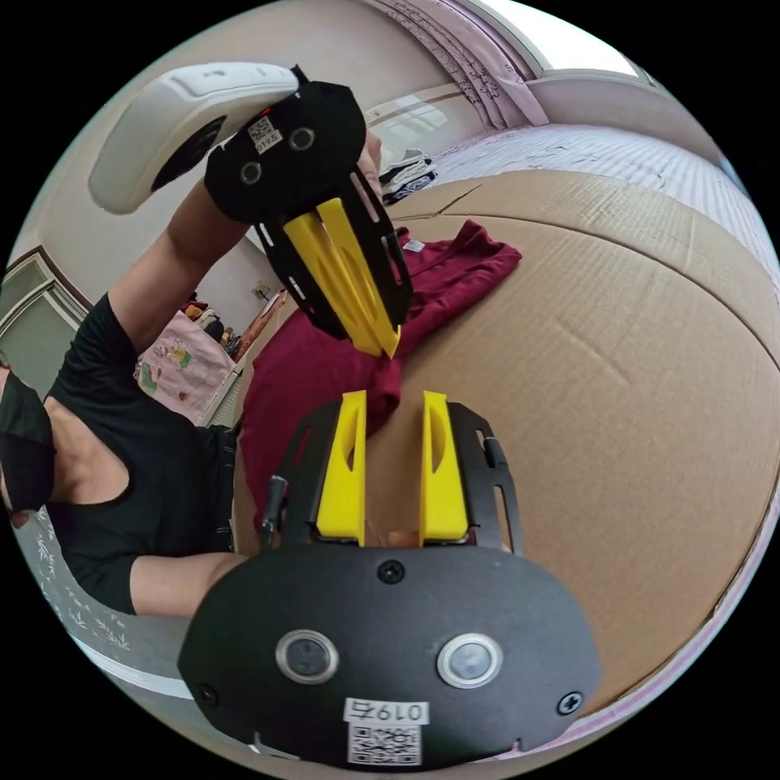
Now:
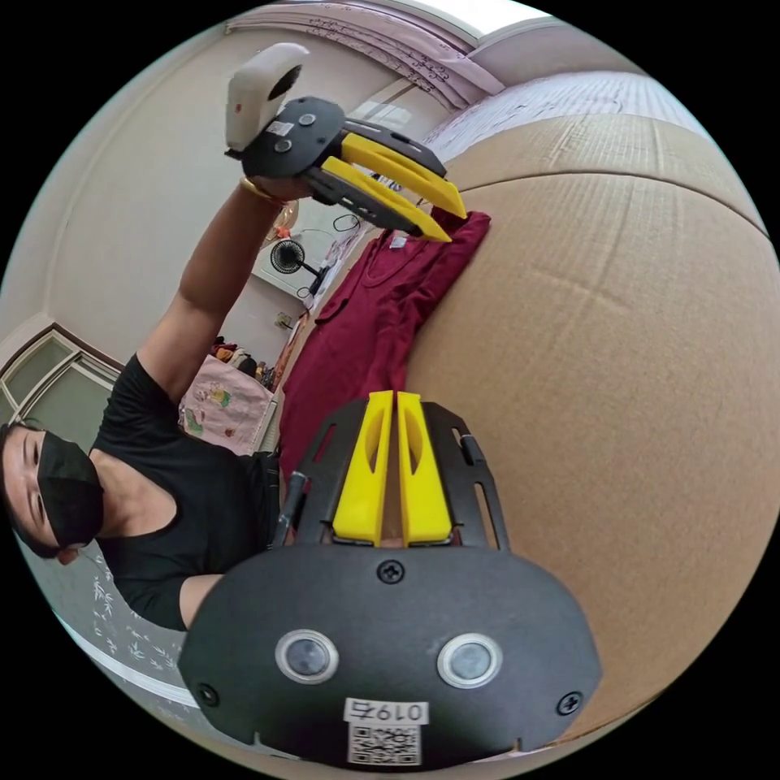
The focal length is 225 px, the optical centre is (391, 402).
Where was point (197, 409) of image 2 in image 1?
[154, 365]
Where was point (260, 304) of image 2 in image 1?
[241, 266]
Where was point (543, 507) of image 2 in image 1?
[537, 533]
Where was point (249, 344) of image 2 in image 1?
[219, 306]
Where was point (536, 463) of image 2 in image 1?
[535, 496]
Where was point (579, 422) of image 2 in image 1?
[575, 468]
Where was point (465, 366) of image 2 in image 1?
[478, 395]
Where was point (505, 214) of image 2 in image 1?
[536, 257]
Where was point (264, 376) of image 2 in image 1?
[229, 343]
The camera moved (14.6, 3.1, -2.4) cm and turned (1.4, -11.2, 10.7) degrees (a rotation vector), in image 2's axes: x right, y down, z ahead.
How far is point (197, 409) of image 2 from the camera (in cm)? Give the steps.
In image 1: (154, 365)
Lens distortion: too large to triangulate
Depth by eye ~ 413.0 cm
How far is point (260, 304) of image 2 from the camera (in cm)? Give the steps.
In image 1: (241, 266)
Lens distortion: too large to triangulate
Depth by eye ~ 478.9 cm
